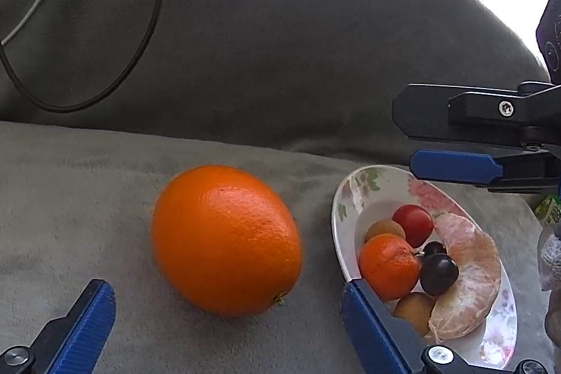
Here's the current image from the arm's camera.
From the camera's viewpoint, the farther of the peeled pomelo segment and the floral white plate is the floral white plate.
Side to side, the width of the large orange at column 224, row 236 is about 2 inches.
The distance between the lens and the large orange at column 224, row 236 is 5 inches.
